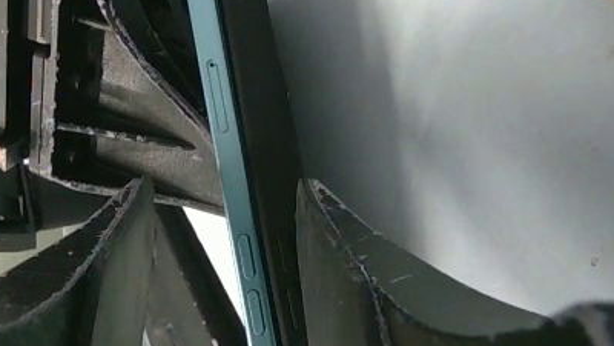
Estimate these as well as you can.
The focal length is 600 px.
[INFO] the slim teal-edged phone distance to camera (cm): 15.8
